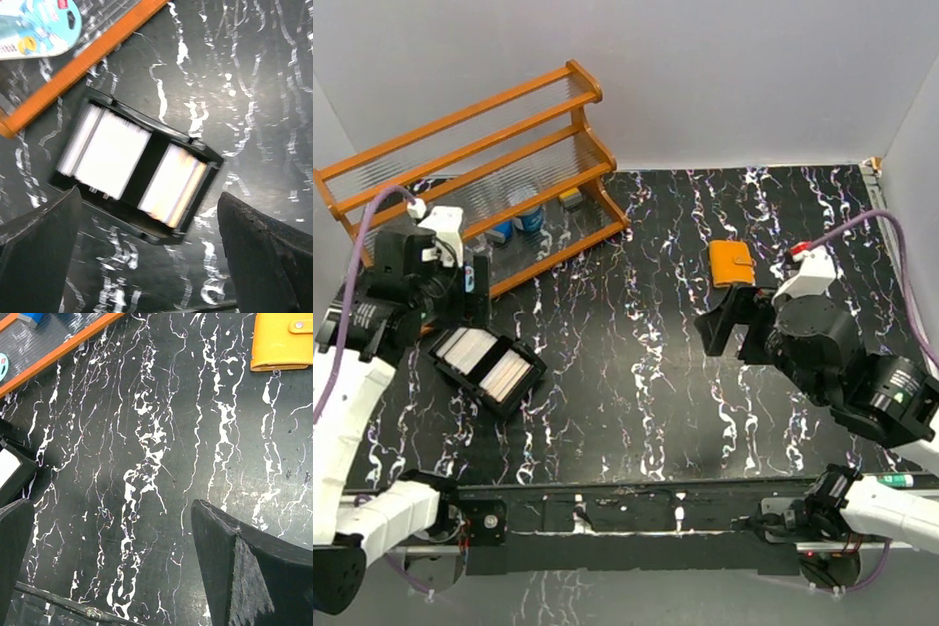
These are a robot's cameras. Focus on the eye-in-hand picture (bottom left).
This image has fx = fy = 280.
Give the lateral move that would center the gripper on the card holder at (284,342). Don't use digits. -> twenty-three centimetres to the right
What's the forward offset of the card holder at (284,342) from the fingertips along the tool axis? Don't use digits. -> twenty-nine centimetres
